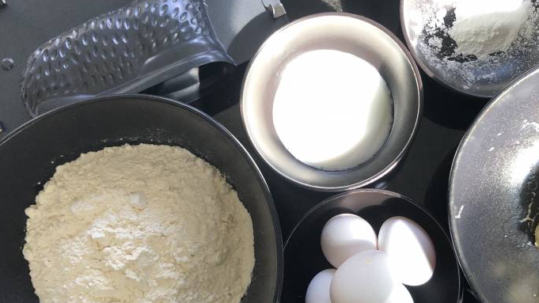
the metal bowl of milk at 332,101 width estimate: 15.0 cm
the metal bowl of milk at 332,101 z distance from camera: 59.0 cm
